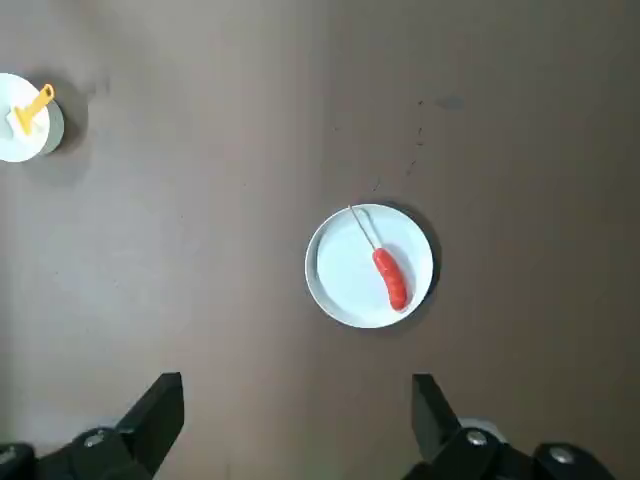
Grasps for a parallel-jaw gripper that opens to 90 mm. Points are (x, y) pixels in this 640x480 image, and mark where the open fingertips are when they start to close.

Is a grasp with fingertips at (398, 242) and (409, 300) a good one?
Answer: No

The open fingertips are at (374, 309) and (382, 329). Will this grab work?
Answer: Yes

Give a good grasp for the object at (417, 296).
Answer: [[371, 265], [434, 256]]

